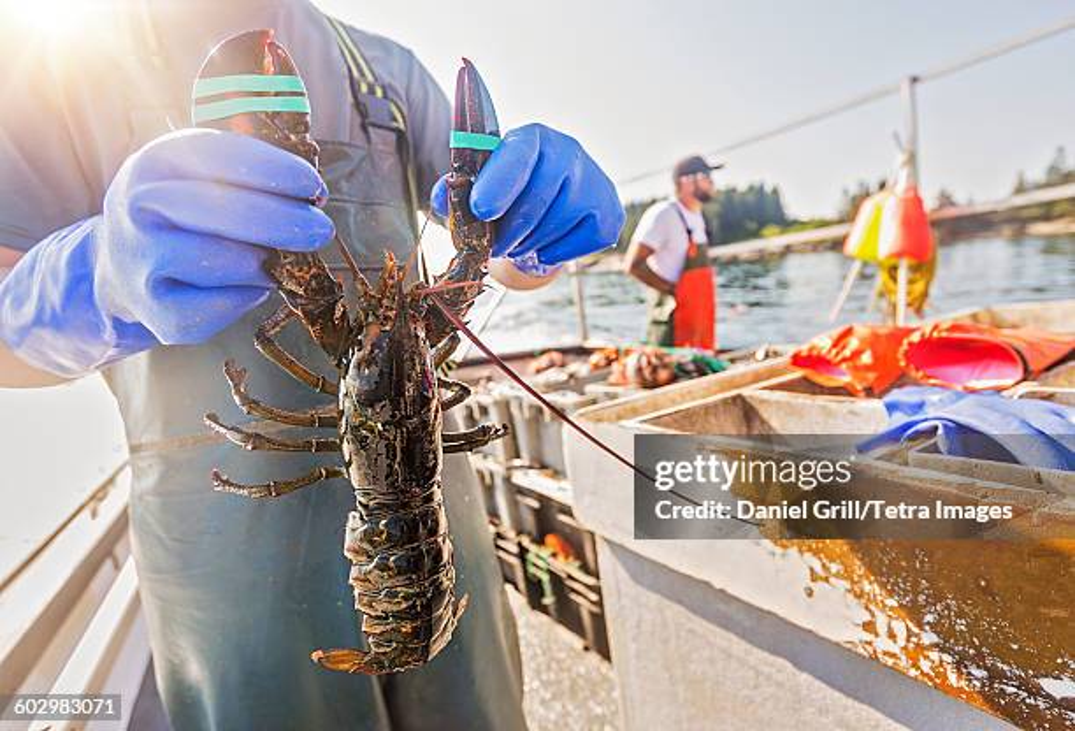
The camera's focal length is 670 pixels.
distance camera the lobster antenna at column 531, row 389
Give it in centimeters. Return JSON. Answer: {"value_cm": 45.2}
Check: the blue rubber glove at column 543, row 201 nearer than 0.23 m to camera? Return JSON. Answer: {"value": false}
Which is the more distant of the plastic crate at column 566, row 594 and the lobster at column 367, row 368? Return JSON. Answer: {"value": "plastic crate"}
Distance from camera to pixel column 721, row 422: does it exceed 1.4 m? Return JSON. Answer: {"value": false}
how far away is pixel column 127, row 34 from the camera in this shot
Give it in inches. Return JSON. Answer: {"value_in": 19.2}
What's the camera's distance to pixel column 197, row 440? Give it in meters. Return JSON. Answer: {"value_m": 0.502}
